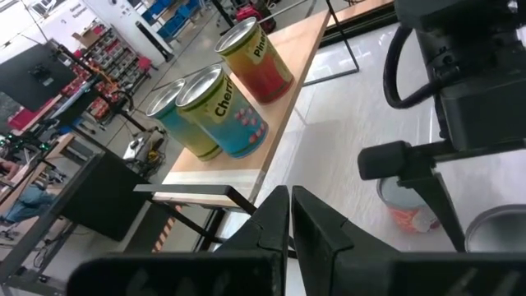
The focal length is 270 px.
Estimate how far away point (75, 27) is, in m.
4.350
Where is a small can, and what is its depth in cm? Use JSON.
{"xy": [245, 48], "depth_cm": 32.5}
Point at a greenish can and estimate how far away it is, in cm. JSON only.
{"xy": [186, 132], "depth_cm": 34.8}
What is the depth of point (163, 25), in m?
5.297
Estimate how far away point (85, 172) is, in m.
2.294
